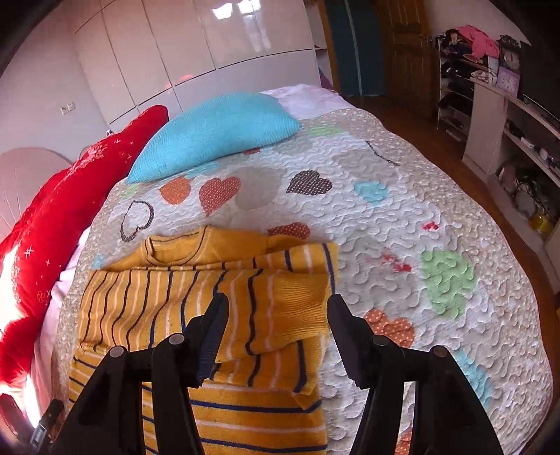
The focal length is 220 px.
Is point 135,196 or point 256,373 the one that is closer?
point 256,373

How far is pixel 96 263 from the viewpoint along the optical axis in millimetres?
362

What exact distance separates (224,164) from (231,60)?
1.578 meters

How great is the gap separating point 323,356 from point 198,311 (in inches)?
5.13

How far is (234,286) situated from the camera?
0.213m

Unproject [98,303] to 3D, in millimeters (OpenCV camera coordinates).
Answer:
(-275, 97, 238)

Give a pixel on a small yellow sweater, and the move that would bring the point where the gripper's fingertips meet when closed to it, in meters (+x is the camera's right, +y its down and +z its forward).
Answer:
(239, 309), offset (-0.037, 0.029, 0.068)

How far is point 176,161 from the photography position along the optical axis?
1.415 feet

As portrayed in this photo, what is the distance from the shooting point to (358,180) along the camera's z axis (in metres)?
0.322

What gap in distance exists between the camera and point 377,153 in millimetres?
361

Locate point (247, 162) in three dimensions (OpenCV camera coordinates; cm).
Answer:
(-6.3, -17.1, 44.2)

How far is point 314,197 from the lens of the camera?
0.324 m

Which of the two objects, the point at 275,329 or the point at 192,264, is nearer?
the point at 275,329

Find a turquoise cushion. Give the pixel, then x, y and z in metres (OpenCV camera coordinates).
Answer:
(217,133), at (-0.126, -0.230, 0.406)

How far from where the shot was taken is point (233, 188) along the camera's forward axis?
38.4 cm

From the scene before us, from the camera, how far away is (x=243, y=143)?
1.416 ft

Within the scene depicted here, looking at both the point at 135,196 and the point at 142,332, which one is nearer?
the point at 142,332

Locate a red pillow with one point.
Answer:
(70,210)

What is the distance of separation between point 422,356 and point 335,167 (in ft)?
1.148

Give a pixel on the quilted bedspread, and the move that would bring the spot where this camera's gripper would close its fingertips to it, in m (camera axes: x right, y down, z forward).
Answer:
(403, 217), offset (0.173, -0.069, 0.129)

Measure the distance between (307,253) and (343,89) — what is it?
9.733 ft
